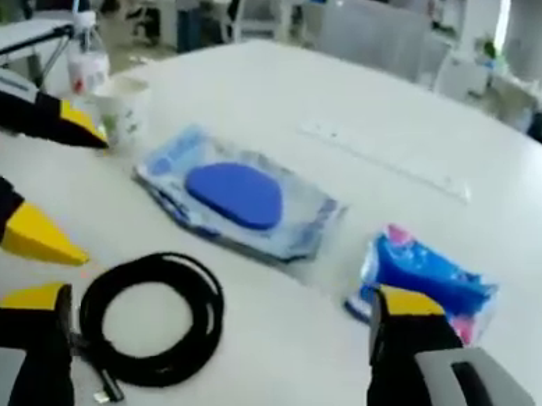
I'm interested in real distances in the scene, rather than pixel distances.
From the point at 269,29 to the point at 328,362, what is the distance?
2.85m

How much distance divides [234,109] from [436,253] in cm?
38.1

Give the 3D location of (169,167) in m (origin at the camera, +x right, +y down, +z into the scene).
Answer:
(-0.114, -0.039, 0.316)

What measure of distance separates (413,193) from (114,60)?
12.207 ft

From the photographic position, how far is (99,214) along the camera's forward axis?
25.7 centimetres

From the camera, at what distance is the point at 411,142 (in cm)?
47.9

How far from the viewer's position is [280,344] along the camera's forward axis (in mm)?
198

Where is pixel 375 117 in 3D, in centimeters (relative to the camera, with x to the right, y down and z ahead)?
(20.9, -15.8, 53.7)

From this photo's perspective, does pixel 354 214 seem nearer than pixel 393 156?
Yes

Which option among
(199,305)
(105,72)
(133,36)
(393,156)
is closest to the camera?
(199,305)

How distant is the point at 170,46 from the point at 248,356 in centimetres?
426.2

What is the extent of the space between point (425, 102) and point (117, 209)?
758 mm

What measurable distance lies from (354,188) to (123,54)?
12.907 ft

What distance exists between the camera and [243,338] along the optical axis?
7.77 inches

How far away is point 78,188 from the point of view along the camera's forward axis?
10.94 inches

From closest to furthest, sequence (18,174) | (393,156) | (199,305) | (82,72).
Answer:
(199,305), (18,174), (82,72), (393,156)

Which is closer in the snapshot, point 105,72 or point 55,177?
point 55,177

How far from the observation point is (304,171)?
36.4 cm

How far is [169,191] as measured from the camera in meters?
0.29

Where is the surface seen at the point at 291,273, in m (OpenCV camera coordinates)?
(0.019, 0.060, 0.249)

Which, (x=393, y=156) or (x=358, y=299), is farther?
(x=393, y=156)

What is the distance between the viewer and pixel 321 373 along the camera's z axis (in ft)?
0.60

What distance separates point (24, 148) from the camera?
313 mm
